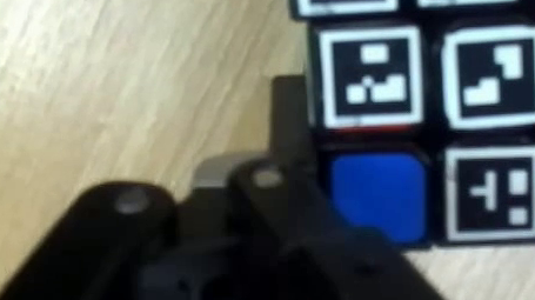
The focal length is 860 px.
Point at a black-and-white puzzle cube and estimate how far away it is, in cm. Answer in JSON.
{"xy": [492, 174], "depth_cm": 13.1}
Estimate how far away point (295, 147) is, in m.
0.13
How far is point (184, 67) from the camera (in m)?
0.19
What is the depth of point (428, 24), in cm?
13.0
